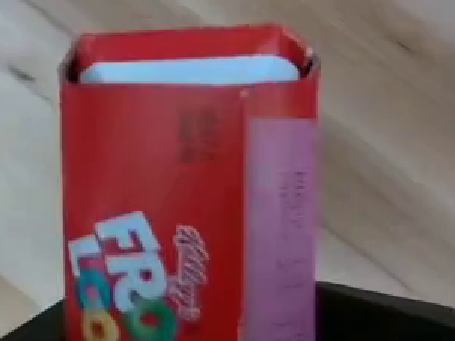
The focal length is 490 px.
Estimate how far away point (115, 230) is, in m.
0.070
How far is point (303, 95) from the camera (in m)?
0.068
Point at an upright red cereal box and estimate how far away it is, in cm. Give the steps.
Position in the image: (183, 202)
Edge pixels: (64, 256), (314, 256)
Size in the image = 314 - 64 = 250 px
Real size ≈ 3.7 cm
Distance = focal length × real size / size in the image = 490 × 3.7 / 250 = 7.3 cm
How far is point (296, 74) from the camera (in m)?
0.067
